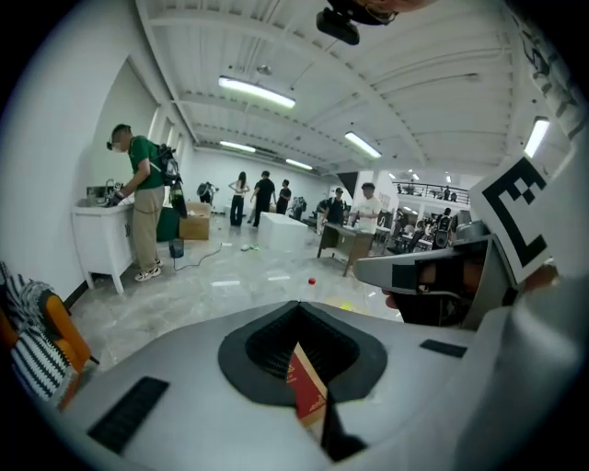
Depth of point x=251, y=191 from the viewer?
4.80 m
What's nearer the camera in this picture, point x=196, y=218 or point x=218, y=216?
point x=196, y=218
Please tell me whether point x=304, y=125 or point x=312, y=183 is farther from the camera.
point x=312, y=183
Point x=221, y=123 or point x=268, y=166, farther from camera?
point x=268, y=166
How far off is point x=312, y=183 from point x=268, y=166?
1.91 m
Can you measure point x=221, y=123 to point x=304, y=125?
2.21 m
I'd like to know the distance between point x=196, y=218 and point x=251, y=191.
2.88 m
